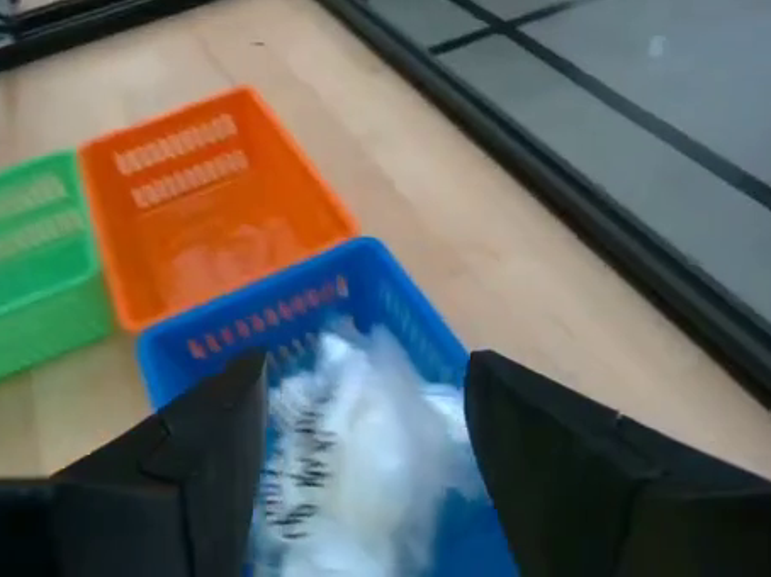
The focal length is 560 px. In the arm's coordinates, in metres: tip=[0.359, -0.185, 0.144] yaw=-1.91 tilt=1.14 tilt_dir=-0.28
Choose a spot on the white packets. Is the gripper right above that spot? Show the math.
White packets: at (357, 450)
Spot straight below the gripper: (383, 535)
Offset right in the image: about -0.006 m
Offset up in the image: about 0.026 m
Image right, in the arm's axes = (cos(yaw), sin(yaw)) = (cos(-1.91), sin(-1.91)) = (-0.333, -0.943)
Image up, in the arm's axes = (-sin(yaw), cos(yaw)) = (0.943, -0.333)
Move = offset right * image right + offset up * image up = -0.006 * (-0.333, -0.943) + 0.026 * (0.943, -0.333) = (0.027, -0.003) m
Goal = tip + move = (0.359, -0.185) + (0.027, -0.003) = (0.386, -0.188) m
Distance to move = sqrt(0.027^2 + (-0.003)^2) = 0.027 m
Lined up (within 0.02 m)? 0.027 >= 0.02, so no
